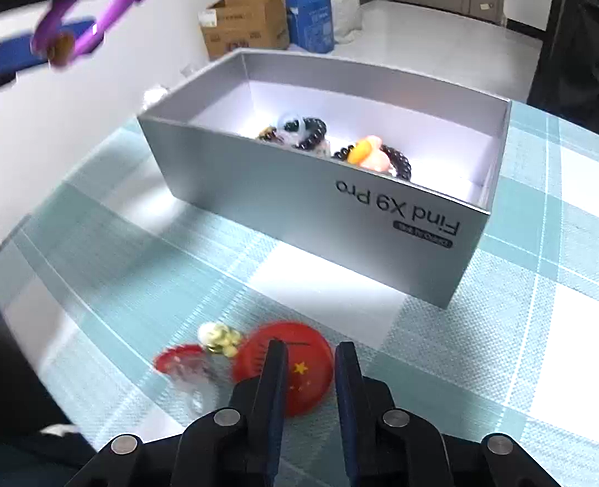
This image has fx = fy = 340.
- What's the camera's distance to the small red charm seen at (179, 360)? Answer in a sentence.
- The camera is 12.7 cm from the small red charm seen at (179, 360).
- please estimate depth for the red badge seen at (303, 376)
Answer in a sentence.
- Its depth is about 12.4 cm.
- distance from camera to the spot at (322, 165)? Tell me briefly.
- 12.1 cm.
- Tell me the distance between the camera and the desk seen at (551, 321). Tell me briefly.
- 12.9 cm, roughly.
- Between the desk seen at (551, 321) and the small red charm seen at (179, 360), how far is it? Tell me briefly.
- About 17.2 cm, straight-line.
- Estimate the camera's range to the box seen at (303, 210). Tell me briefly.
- Somewhere near 14.7 cm.
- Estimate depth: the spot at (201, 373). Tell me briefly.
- Estimated at 13.2 cm.
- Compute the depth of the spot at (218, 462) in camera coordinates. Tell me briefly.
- Estimated at 6.0 cm.
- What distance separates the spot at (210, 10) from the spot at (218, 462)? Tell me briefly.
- About 121.6 cm apart.
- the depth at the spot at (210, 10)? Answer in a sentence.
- The spot at (210, 10) sits about 91.2 cm away.
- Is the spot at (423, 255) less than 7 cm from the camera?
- no
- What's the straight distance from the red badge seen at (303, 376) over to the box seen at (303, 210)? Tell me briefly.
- Approximately 6.9 cm.
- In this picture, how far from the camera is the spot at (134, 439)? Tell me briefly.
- Looks like 6.4 cm.
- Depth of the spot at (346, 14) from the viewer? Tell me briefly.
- 130.6 cm or so.
